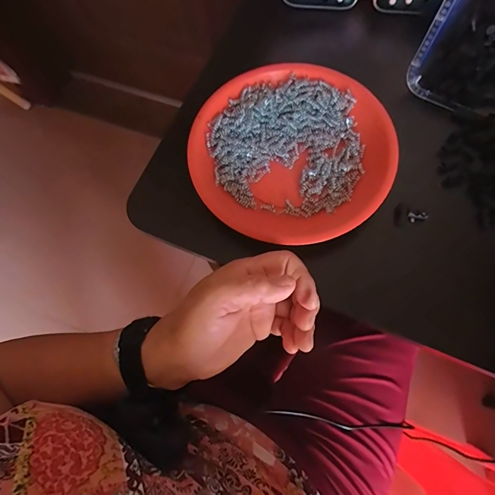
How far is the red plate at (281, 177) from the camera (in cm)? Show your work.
Edge pixels: (186, 153), (399, 153)
Physical size ≈ 21.0 cm
Apparent size = 399 − 186 = 213 px
Focal length ≈ 350 px
Depth = focal length × physical size / apparent size = 350 × 21.0 / 213 = 34.5 cm
